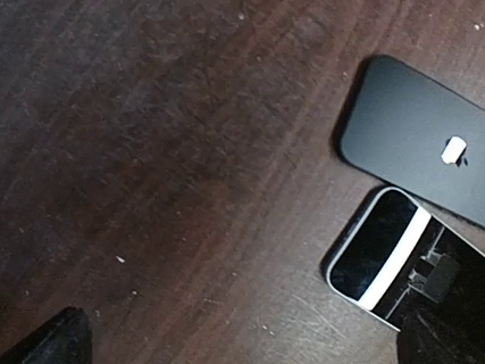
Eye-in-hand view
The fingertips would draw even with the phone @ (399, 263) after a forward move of 3.8in.
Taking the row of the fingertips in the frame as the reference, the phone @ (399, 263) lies above it.
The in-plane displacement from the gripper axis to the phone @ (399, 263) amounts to 3.6in to the right and 2.6in down.
